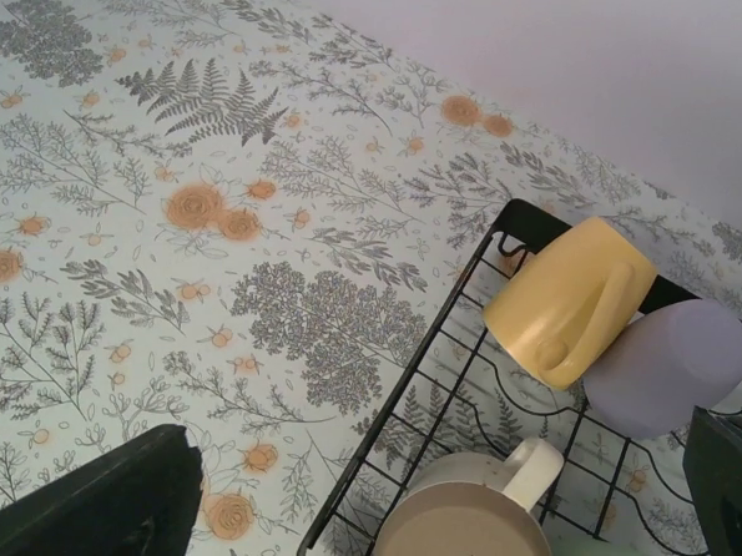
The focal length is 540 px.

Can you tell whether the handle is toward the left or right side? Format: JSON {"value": "right"}
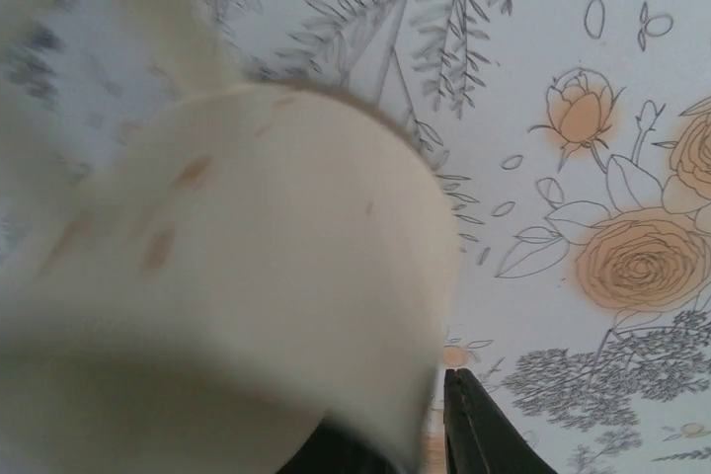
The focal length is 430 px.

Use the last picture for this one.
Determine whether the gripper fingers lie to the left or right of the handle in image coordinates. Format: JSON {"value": "right"}
